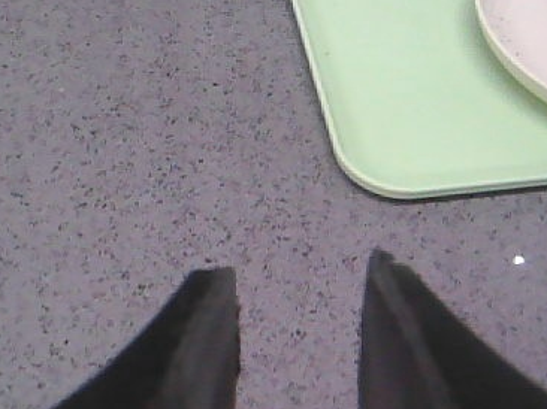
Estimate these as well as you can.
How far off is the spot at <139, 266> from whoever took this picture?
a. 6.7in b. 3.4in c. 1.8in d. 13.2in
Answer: d. 13.2in
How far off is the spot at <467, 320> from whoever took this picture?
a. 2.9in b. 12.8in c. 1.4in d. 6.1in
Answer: b. 12.8in
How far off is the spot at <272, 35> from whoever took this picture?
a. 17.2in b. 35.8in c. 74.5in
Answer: a. 17.2in
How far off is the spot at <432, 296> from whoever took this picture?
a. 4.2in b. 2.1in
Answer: a. 4.2in
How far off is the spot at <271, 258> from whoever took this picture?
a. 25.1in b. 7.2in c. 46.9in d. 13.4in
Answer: d. 13.4in
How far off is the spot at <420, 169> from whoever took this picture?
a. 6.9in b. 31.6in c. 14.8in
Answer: c. 14.8in
